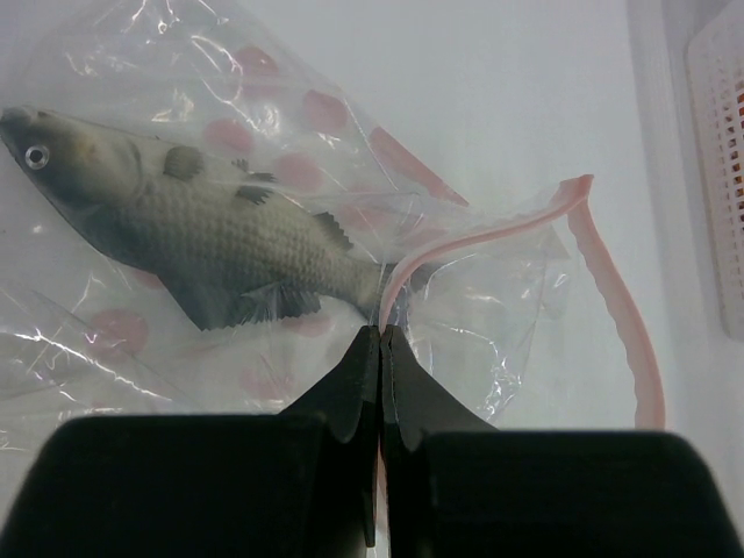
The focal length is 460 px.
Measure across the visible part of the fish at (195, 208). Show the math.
True size ≈ 7.3 cm
Edge pixels: (152, 273), (228, 159)
Size in the image = √((228 − 152)² + (273 − 159)²) = 137 px
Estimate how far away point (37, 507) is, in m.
0.031
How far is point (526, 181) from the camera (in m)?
0.323
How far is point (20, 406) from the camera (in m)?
0.199
